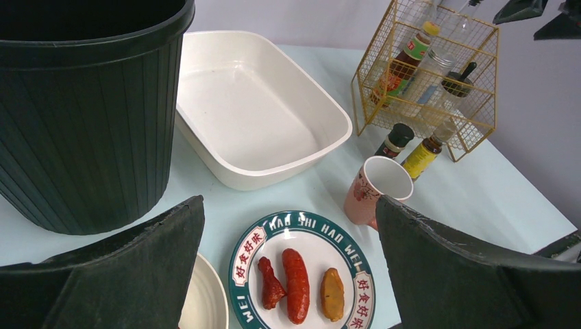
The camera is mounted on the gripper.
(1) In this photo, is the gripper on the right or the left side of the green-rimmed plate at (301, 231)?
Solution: left
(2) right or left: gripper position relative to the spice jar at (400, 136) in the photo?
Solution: left
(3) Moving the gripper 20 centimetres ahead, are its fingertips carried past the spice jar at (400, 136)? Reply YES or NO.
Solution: NO.
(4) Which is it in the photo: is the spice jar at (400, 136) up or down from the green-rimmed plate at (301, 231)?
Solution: up
